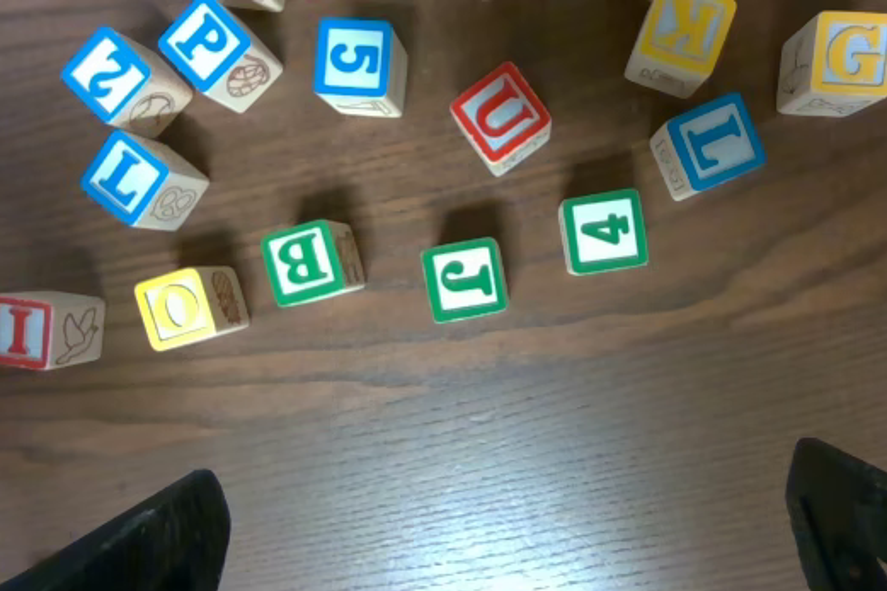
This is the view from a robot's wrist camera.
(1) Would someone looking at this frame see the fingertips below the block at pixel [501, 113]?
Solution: Yes.
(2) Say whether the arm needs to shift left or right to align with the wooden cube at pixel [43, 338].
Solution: Left.
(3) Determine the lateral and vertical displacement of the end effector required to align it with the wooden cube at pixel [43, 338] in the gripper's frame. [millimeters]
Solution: Left 193 millimeters, down 40 millimeters.
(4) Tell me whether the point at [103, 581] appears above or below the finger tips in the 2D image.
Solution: Below.
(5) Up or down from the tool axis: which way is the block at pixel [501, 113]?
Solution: Up.
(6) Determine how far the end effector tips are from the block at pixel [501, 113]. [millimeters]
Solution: 163 millimeters.
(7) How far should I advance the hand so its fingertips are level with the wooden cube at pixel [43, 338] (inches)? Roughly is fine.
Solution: 5 inches.
